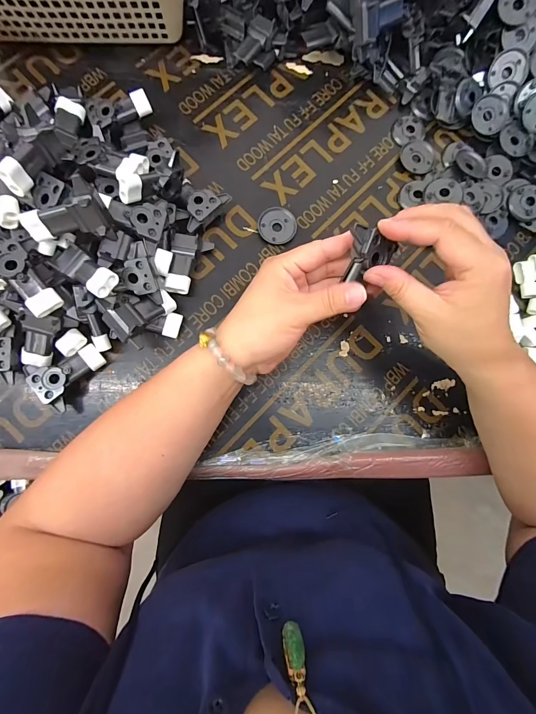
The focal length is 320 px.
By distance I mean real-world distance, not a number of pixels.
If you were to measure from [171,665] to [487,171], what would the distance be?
54.8cm

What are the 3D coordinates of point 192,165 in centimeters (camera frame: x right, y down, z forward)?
(-8.8, -22.3, 37.3)

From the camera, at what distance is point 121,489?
0.255 metres

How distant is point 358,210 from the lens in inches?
15.02

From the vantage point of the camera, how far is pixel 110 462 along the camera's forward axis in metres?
0.260

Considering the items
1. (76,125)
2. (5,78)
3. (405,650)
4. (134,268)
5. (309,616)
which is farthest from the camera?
(5,78)

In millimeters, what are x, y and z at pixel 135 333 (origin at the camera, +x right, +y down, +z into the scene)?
(-123, -22, 298)

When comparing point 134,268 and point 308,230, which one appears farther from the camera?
point 308,230

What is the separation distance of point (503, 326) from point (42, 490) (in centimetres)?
37.8

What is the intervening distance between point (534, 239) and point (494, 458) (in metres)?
0.270

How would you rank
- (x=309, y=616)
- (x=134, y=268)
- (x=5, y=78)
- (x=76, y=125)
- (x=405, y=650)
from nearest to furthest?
(x=405, y=650), (x=309, y=616), (x=134, y=268), (x=76, y=125), (x=5, y=78)

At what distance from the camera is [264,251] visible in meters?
0.367

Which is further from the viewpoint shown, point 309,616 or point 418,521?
point 418,521

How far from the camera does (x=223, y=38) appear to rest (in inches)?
15.04

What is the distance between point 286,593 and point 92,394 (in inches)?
10.15

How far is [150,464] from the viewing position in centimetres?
26.0

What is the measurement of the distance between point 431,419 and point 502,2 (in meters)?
0.475

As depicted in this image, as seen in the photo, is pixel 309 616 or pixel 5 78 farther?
pixel 5 78

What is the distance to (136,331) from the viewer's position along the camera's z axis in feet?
0.979

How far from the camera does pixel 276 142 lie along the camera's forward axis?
384 millimetres

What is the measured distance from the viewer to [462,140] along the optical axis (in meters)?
0.396

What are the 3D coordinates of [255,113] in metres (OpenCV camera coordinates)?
(-0.015, -0.295, 0.388)

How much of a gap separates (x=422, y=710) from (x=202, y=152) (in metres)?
0.493
